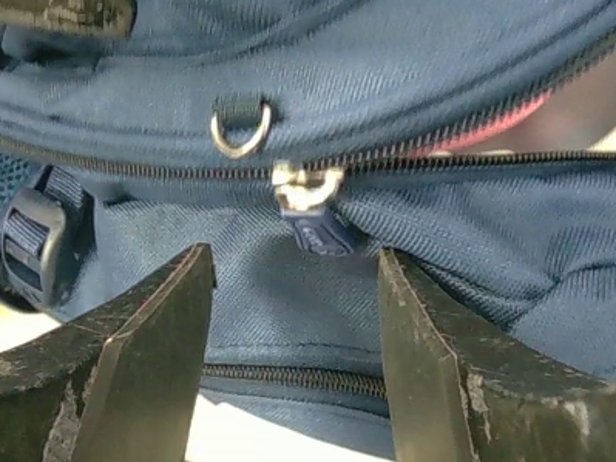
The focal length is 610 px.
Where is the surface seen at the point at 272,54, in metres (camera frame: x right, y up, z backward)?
(-0.007, 0.033, -0.112)

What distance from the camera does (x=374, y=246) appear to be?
130 millimetres

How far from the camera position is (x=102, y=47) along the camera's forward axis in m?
0.145

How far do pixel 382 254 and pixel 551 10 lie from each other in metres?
0.063

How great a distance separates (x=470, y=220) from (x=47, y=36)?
120 millimetres

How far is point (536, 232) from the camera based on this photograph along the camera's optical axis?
0.404ft

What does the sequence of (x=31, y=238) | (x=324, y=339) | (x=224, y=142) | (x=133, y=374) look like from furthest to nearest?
1. (x=31, y=238)
2. (x=324, y=339)
3. (x=224, y=142)
4. (x=133, y=374)

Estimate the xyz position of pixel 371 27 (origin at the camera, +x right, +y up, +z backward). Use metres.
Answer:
(0.011, 0.035, -0.103)

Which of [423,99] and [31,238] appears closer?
[423,99]

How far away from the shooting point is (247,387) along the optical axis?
0.552 feet

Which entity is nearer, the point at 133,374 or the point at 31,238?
the point at 133,374

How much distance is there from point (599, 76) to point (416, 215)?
46 millimetres

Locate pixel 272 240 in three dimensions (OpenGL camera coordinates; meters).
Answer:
(-0.009, -0.002, -0.152)

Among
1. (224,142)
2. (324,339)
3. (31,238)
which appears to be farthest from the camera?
(31,238)

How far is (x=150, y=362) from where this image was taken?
98 millimetres

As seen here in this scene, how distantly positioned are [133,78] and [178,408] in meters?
0.072

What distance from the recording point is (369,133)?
10.4cm

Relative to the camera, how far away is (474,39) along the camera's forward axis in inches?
3.75

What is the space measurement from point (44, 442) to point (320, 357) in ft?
0.320

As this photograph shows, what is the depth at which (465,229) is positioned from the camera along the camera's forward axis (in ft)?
0.396

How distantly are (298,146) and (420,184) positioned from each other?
26mm

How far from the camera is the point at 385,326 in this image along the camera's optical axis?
133mm

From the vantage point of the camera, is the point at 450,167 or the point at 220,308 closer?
the point at 450,167
